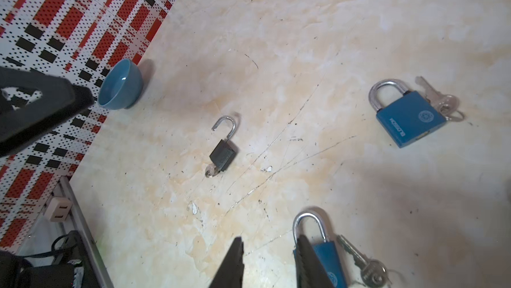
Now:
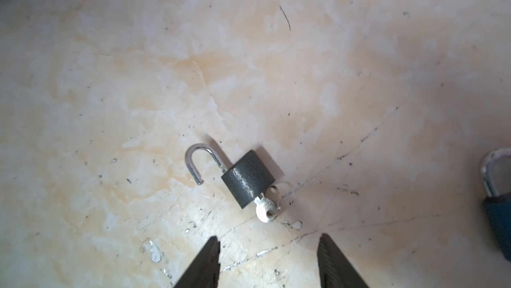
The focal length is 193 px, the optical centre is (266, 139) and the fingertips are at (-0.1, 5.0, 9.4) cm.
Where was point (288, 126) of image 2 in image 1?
[260, 115]
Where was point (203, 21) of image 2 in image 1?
[217, 81]
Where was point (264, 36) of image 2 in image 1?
[245, 77]
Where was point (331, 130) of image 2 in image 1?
[283, 110]
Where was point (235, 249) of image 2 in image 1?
[236, 194]
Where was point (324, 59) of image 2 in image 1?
[276, 75]
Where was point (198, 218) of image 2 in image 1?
[216, 181]
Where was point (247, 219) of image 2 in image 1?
[241, 174]
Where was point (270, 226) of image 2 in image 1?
[254, 174]
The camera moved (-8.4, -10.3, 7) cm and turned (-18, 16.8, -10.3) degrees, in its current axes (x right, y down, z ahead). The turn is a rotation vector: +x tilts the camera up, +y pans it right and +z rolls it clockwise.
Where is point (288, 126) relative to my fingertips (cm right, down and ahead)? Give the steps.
Match in image 1: (260, 115)
Lens distortion: small
Without the rotation = (260, 115) rotated by (18, -16.8, 10.3) degrees = (209, 39)
Parallax in y = 39 - 126 = -87 px
Pixels from centre = 39 - 139 = -100 px
Depth = (focal length * move down - pixels from centre * move ahead) / parallax = (193 * (-10.3) - (-100) * 7) / (-87) = (-1987.9 - (-700)) / (-87) = -1287.9 / (-87) = 14.8 cm
Right of the camera = (x - centre x) * depth / focal length = (288 - 266) * 14.8 / 193 = 1.7 cm
Down from the camera = (y - centre y) * depth / focal length = (126 - 139) * 14.8 / 193 = -1.0 cm
Offset = (right, down, depth) - fingertips = (1.7, -1.0, 14.8) - (-0.1, 5.0, 9.4) = (1.8, -6.0, 5.4) cm
Between the fingers? no
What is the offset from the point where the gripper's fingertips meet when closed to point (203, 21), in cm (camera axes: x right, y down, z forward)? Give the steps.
Match in image 1: (217, 81)
Lens distortion: small
Without the rotation = (217, 81) rotated by (18, -16.8, 10.3) degrees = (155, -27)
Parallax in x = 155 - 203 = -48 px
Pixels from centre = 155 - 266 = -111 px
Depth = (focal length * move right - pixels from centre * move ahead) / parallax = (193 * (-8.4) - (-111) * 7) / (-48) = (-1621.2 - (-777)) / (-48) = -844.2 / (-48) = 17.6 cm
Right of the camera ~ -5.8 cm
Down from the camera ~ -10.0 cm
Offset = (right, down, depth) - fingertips = (-5.8, -10.0, 17.6) - (-0.1, 5.0, 9.4) = (-5.7, -15.0, 8.2) cm
Between the fingers? no
